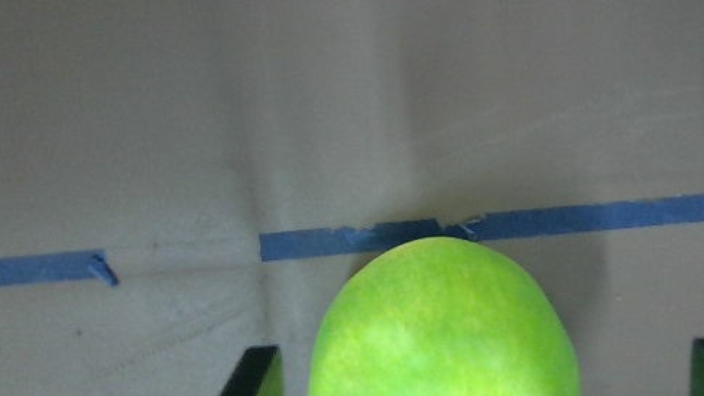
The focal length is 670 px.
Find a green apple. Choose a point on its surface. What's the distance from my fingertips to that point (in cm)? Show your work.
Where the fingertips would meet: at (481, 357), depth ≈ 16.0 cm
Green apple: at (444, 362), depth ≈ 16.8 cm
Ahead = object depth - fingertip depth = 16.8 - 16.0 = 0.8 cm
Right of the fingertips ≈ -0.9 cm
Down from the fingertips ≈ 0.4 cm
Total distance = √(ahead² + right² + down²) = √(0.8² + (-0.9)² + 0.4²) = 1.3 cm
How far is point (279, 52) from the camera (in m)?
0.210
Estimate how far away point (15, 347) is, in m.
0.227
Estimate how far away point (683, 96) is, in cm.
21.7
